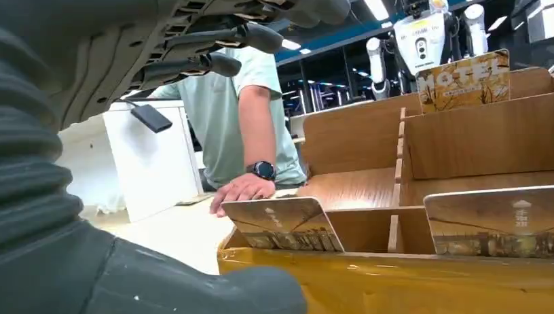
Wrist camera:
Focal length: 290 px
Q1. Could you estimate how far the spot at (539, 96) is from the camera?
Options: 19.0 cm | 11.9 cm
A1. 19.0 cm

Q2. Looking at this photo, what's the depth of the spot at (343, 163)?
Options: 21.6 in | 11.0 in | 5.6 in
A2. 11.0 in

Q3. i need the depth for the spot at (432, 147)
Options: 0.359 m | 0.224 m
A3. 0.224 m

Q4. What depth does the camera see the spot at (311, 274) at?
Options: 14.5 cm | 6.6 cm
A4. 14.5 cm

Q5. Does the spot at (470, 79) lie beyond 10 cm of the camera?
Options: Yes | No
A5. Yes

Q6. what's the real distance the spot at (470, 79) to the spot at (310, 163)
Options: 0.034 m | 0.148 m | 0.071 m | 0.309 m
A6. 0.148 m

